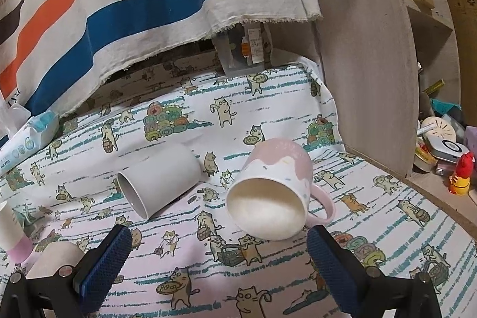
Could you tell me the width of the grey cup? Measure in cm.

7.2cm

